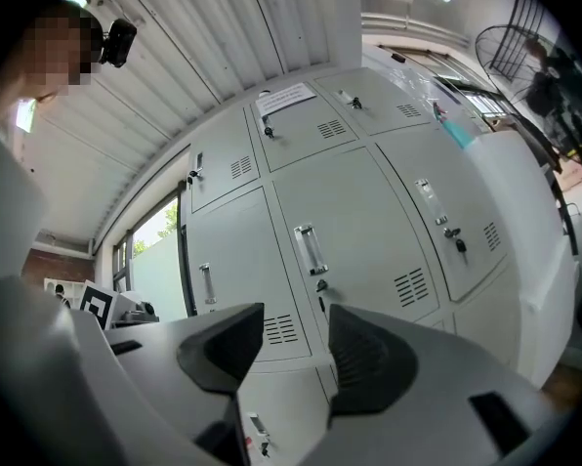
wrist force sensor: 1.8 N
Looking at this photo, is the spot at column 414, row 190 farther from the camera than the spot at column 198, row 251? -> No
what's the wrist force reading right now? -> 1.8 N
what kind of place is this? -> It's an indoor workspace with a bank of metal lockers under a ribbed ceiling.
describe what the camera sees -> A wide-angle view past two dark gripper fingers of a grey locker unit with handles, keys and vent slots, with a window to the left and a black fan at upper right.
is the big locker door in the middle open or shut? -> shut
